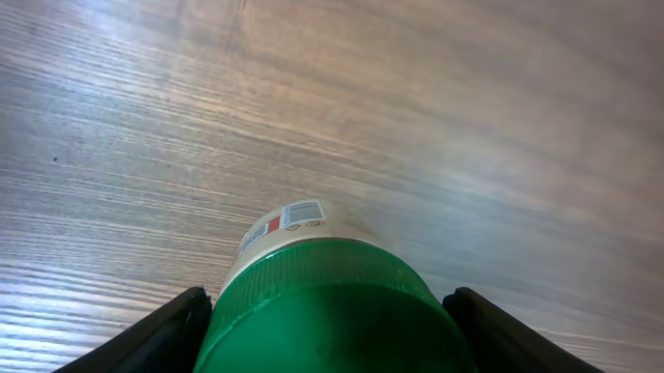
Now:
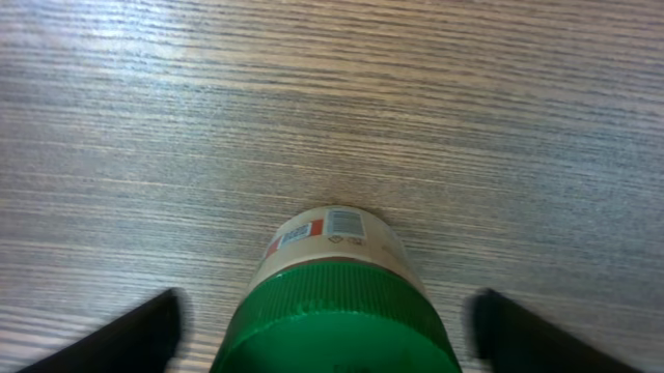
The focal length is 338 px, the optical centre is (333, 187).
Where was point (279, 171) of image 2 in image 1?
[298, 194]
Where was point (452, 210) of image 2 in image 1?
[386, 225]
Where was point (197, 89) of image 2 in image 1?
[259, 142]
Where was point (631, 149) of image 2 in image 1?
[467, 202]
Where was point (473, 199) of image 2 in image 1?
[397, 220]
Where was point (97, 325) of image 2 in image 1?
[151, 289]
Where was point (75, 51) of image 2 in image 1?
[186, 107]
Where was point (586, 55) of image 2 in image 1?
[451, 155]
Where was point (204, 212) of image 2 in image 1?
[248, 215]
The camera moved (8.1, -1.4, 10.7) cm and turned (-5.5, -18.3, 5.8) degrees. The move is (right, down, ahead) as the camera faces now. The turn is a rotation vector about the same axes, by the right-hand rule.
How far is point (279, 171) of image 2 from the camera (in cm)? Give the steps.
Same point in image 1: (298, 194)
Lens distortion: small
Without the rotation = (298, 194) rotated by (5.5, 18.3, -5.8) degrees = (406, 159)
Shift in x = 406 - 279 = 127 px
Pixels from centre = 406 - 333 = 73 px
Depth = (focal length * move right - pixels from centre * move ahead) / shift = (338 * 8.1 - 73 * 10.7) / 127 = (2737.8 - 781.1) / 127 = 1956.7 / 127 = 15.4 cm
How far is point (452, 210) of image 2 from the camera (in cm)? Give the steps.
Same point in image 1: (386, 225)
Lens distortion: small
Without the rotation = (386, 225) rotated by (5.5, 18.3, -5.8) degrees = (508, 183)
Shift in x = 508 - 452 = 56 px
Pixels from centre = 508 - 333 = 175 px
Depth = (focal length * move right - pixels from centre * move ahead) / shift = (338 * 8.1 - 175 * 10.7) / 56 = (2737.8 - 1872.5) / 56 = 865.3 / 56 = 15.5 cm
